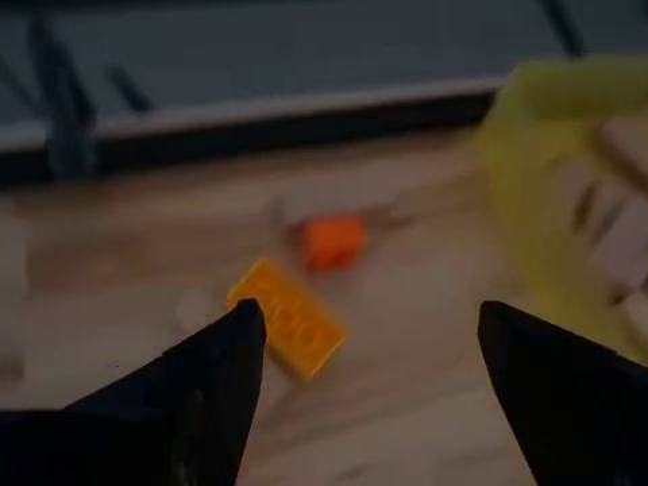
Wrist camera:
Does the yellow block lie closer than 70 millimeters to the tips of the claw?
Answer:
no
